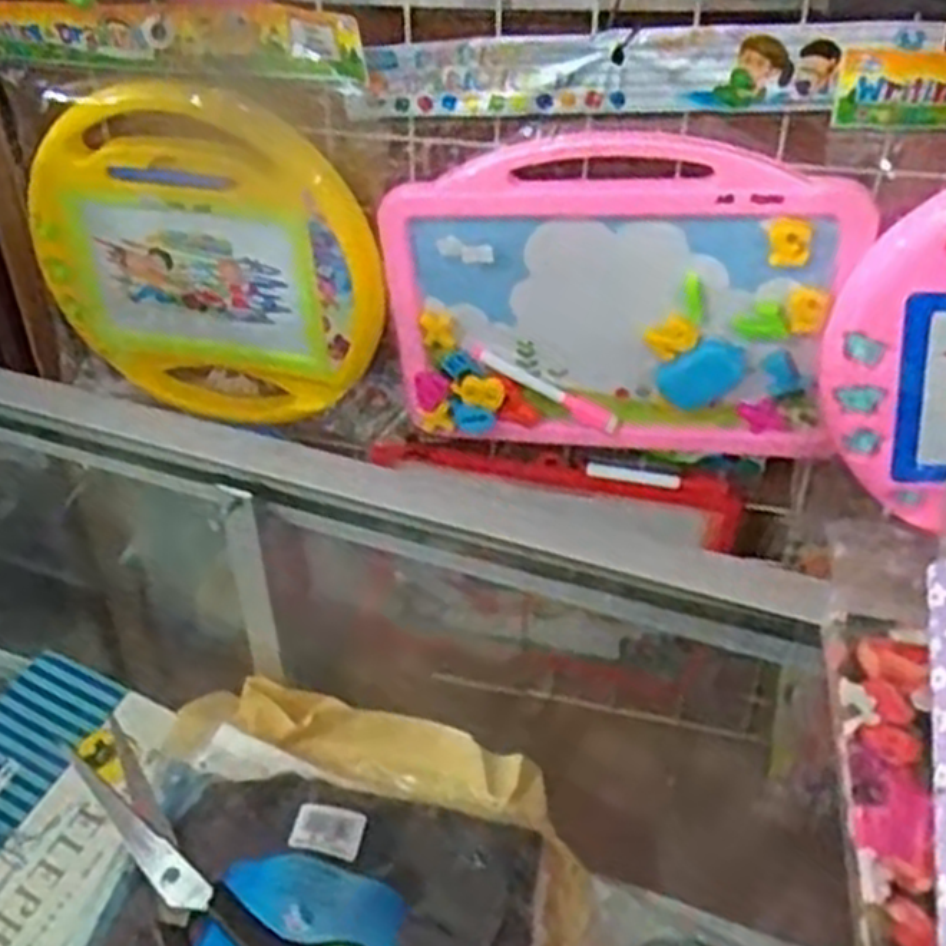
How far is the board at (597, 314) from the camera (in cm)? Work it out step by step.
Edges: (377, 212), (874, 242)
Physical size ≈ 33.0 cm
Size in the image = √((874 - 377)² + (242 - 212)²) = 498 px
Focal length ≈ 1140 px
Distance from the camera = focal length · physical size / size in the image = 1140 · 33.0 / 498 = 75.5 cm
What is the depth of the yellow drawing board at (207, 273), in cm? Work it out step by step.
Edges: (33, 251), (381, 253)
Physical size ≈ 25.7 cm
Size in the image = √((381 - 33)² + (253 - 251)²) = 348 px
Distance from the camera = focal length · physical size / size in the image = 1140 · 25.7 / 348 = 84.2 cm
